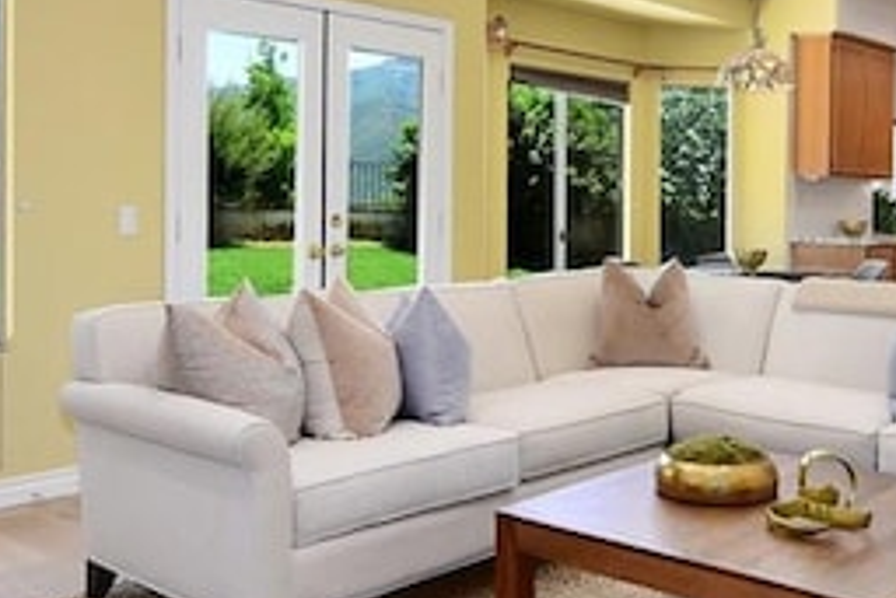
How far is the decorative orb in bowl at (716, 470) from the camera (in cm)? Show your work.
Endpoints: (655, 472), (778, 472)
Real span ≈ 30.0 cm
Apparent span = 778 - 655 = 123 px
Focal length ≈ 1090 px
Depth = focal length × real span / apparent span = 1090 × 30.0 / 123 = 265.9 cm
